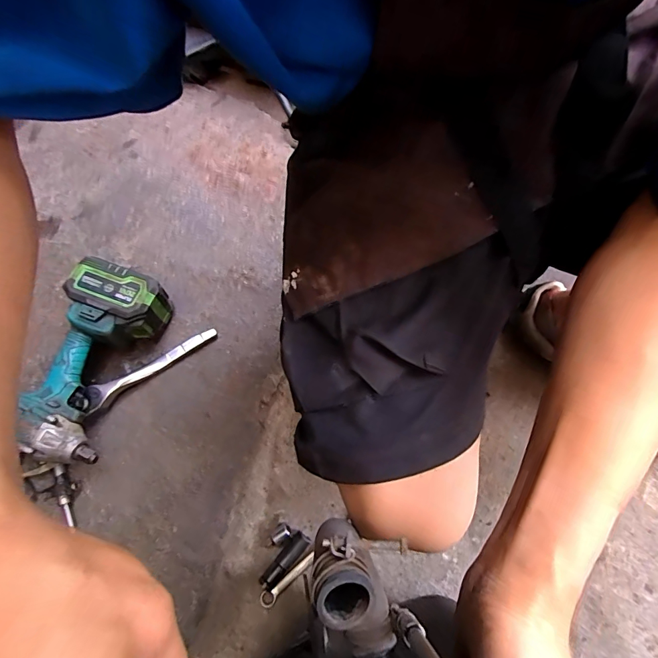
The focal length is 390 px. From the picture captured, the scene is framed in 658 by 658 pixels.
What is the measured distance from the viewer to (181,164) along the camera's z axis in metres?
0.731

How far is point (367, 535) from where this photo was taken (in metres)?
0.289

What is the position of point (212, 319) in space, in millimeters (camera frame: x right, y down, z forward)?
(-186, -14, 629)

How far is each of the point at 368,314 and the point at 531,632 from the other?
20.3 cm

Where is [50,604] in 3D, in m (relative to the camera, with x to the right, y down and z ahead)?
(-0.086, 0.085, 0.121)

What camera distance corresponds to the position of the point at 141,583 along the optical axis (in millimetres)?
145

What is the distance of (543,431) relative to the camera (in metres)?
0.226

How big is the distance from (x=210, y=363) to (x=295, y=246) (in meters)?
0.317

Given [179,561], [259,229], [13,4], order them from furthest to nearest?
[259,229], [179,561], [13,4]

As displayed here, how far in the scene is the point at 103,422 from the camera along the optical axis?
1.851 feet

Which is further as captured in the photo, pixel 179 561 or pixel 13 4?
pixel 179 561

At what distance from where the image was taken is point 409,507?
11.10 inches

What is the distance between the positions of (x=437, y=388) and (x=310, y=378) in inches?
3.73

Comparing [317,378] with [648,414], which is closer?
[648,414]

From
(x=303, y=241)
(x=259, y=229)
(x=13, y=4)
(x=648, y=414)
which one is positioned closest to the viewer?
(x=13, y=4)

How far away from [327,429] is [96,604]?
0.602 ft

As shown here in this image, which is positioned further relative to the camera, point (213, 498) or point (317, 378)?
point (213, 498)

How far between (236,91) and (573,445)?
36.58 inches

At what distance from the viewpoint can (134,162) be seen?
2.432ft

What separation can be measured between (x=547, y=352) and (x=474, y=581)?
395mm

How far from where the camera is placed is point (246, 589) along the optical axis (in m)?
0.526

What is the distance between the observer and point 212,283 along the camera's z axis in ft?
2.117

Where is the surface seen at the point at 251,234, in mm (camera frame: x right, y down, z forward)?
(-133, -163, 679)
